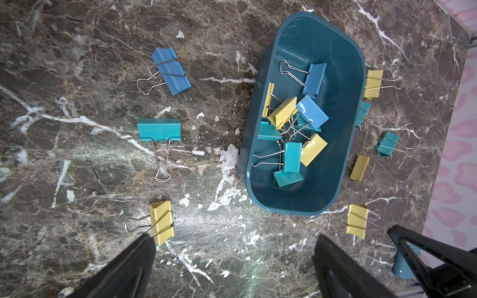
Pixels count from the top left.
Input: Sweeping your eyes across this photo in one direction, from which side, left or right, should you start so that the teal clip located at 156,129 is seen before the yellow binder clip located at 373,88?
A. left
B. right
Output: A
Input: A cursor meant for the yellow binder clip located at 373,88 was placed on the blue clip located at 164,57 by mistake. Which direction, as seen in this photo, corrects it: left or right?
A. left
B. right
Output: B
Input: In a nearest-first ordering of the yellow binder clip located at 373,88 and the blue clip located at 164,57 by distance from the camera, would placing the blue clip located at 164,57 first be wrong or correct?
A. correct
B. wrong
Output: A
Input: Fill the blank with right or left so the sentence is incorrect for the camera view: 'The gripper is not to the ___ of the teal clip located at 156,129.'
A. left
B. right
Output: B
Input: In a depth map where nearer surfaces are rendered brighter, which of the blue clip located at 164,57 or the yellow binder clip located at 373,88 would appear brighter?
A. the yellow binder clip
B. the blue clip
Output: B
